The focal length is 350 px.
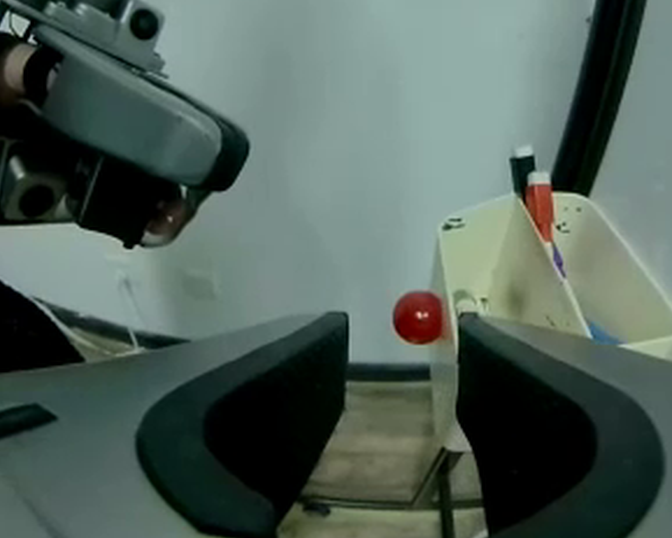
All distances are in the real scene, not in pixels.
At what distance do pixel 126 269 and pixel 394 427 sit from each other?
0.875 m

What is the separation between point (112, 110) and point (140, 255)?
887 millimetres

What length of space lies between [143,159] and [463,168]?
24.51 inches

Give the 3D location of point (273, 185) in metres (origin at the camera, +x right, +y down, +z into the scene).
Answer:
(-0.128, -0.160, 0.696)

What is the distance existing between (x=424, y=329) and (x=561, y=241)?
123 mm

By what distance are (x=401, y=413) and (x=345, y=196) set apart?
77.0 centimetres

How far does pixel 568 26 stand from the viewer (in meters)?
0.414

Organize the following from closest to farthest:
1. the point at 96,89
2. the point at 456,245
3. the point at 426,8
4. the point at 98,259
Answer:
the point at 96,89 < the point at 456,245 < the point at 426,8 < the point at 98,259

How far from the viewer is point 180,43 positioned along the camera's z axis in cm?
53.2

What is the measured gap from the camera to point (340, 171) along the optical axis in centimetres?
65.7

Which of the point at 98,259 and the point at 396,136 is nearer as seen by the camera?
the point at 396,136

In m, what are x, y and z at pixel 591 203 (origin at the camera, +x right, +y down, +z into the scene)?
(0.164, -0.032, 0.191)

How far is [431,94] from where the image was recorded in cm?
53.5

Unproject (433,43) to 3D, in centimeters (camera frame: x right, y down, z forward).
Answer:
(15.4, -36.2, 47.5)

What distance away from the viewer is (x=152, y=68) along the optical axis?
0.156m

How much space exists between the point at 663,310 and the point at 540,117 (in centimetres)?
55.3

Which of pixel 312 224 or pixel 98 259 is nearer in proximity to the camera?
pixel 312 224

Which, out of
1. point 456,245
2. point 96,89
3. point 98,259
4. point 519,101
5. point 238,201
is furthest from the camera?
point 98,259

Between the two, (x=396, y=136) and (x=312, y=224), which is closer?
(x=396, y=136)

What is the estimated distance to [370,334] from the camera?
3.136 feet

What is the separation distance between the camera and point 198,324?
1014 millimetres

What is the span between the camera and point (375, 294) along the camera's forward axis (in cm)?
85.9

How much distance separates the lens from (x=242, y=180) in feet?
2.288
